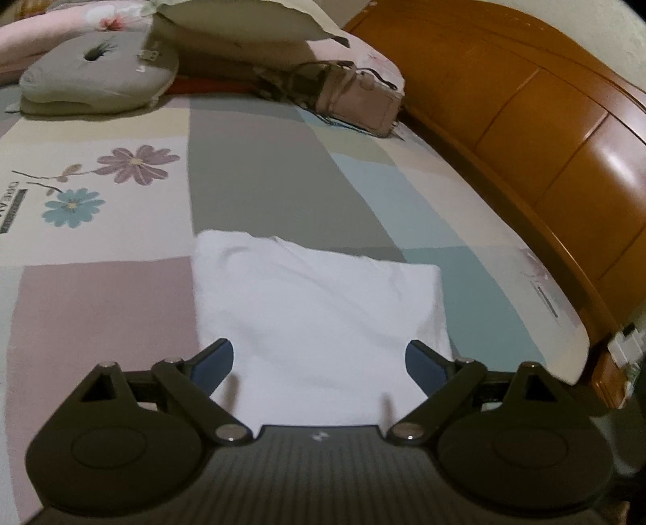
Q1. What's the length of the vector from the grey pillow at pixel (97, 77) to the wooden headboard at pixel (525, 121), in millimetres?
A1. Approx. 986 millimetres

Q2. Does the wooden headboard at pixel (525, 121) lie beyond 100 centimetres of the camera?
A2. No

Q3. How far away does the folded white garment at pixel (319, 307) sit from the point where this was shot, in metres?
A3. Approx. 0.230 metres

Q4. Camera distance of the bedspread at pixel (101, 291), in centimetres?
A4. Approx. 18.8 centimetres

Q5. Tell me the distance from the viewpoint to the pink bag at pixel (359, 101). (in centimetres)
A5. Approx. 64.5 centimetres

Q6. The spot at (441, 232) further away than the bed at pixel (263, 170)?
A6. Yes

